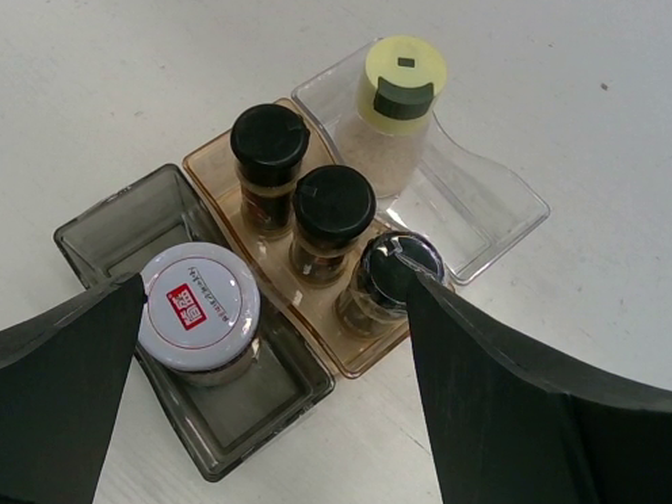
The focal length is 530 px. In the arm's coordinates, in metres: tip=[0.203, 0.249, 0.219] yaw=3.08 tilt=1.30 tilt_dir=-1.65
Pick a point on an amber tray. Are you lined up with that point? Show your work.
Amber tray: pixel (217, 160)
Spot straight below the gripper: (268, 383)
Gap right in the picture ≈ -0.036 m
Gap up in the picture ≈ 0.129 m
Picture right, in the arm's axes = (cos(yaw), sin(yaw)) = (cos(3.08), sin(3.08)) = (-0.998, 0.062)
Picture up, in the arm's axes = (-sin(yaw), cos(yaw)) = (-0.062, -0.998)
Move = gap right · picture right + gap up · picture up = -0.036 · (-0.998, 0.062) + 0.129 · (-0.062, -0.998) = (0.028, -0.131) m
New position = tip + move = (0.203, 0.249) + (0.028, -0.131) = (0.231, 0.118) m
Length of the move = √(0.028² + (-0.131)²) = 0.134 m
Lined up (within 0.02 m)? 0.134 ≥ 0.02, so no
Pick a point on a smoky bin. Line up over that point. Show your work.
Smoky bin: pixel (106, 235)
Spot straight below the gripper: (268, 383)
Gap right in the picture ≈ -0.102 m
Gap up in the picture ≈ 0.082 m
Picture right, in the arm's axes = (cos(yaw), sin(yaw)) = (cos(3.08), sin(3.08)) = (-0.998, 0.062)
Picture up, in the arm's axes = (-sin(yaw), cos(yaw)) = (-0.062, -0.998)
Move = gap right · picture right + gap up · picture up = -0.102 · (-0.998, 0.062) + 0.082 · (-0.062, -0.998) = (0.097, -0.088) m
New position = tip + move = (0.203, 0.249) + (0.097, -0.088) = (0.300, 0.161) m
Length of the move = √(0.097² + (-0.088)²) = 0.131 m
Lined up before moving (within 0.02 m)? 0.131 ≥ 0.02, so no
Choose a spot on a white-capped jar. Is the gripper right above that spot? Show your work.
White-capped jar: pixel (198, 296)
Spot straight below the gripper: (268, 383)
Gap right in the picture ≈ -0.035 m
Gap up in the picture ≈ 0.027 m
Picture right, in the arm's axes = (cos(yaw), sin(yaw)) = (cos(3.08), sin(3.08)) = (-0.998, 0.062)
Picture up, in the arm's axes = (-sin(yaw), cos(yaw)) = (-0.062, -0.998)
Move = gap right · picture right + gap up · picture up = -0.035 · (-0.998, 0.062) + 0.027 · (-0.062, -0.998) = (0.033, -0.029) m
New position = tip + move = (0.203, 0.249) + (0.033, -0.029) = (0.236, 0.220) m
Length of the move = √(0.033² + (-0.029)²) = 0.044 m
Lined up (within 0.02 m)? 0.044 ≥ 0.02, so no
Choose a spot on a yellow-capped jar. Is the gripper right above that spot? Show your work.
Yellow-capped jar: pixel (407, 79)
Spot straight below the gripper: (268, 383)
Gap right in the picture ≈ 0.071 m
Gap up in the picture ≈ 0.148 m
Picture right, in the arm's axes = (cos(yaw), sin(yaw)) = (cos(3.08), sin(3.08)) = (-0.998, 0.062)
Picture up, in the arm's axes = (-sin(yaw), cos(yaw)) = (-0.062, -0.998)
Move = gap right · picture right + gap up · picture up = 0.071 · (-0.998, 0.062) + 0.148 · (-0.062, -0.998) = (-0.080, -0.143) m
New position = tip + move = (0.203, 0.249) + (-0.080, -0.143) = (0.123, 0.106) m
Length of the move = √((-0.080)² + (-0.143)²) = 0.164 m
Lined up (within 0.02 m)? 0.164 ≥ 0.02, so no
